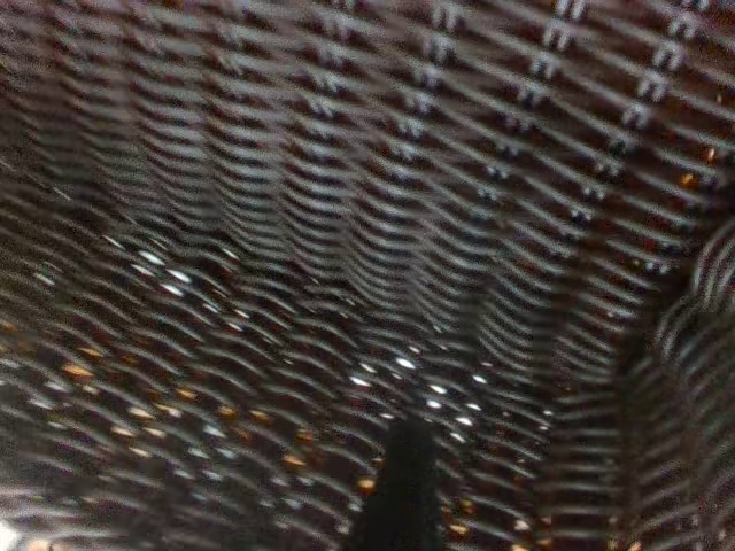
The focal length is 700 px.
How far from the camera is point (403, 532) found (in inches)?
3.42

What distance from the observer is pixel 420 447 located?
11.3cm

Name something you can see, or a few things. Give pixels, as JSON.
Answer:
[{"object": "dark weave", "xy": [345, 230]}]

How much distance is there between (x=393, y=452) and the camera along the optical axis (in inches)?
4.20

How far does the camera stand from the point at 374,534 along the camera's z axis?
0.285 feet
